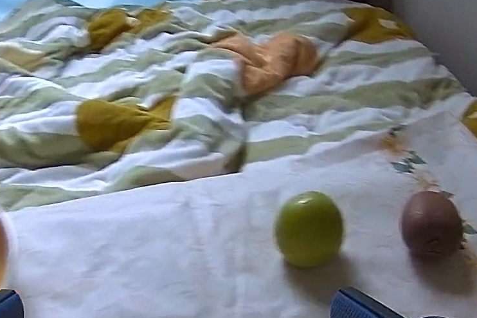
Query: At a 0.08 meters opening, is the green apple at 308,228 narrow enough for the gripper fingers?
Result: yes
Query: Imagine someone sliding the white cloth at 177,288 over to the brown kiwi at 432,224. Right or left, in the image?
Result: right
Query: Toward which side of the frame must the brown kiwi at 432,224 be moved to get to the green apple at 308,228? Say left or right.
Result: left
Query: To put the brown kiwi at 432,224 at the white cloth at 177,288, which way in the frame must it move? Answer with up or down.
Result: down
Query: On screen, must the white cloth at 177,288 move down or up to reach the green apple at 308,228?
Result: up
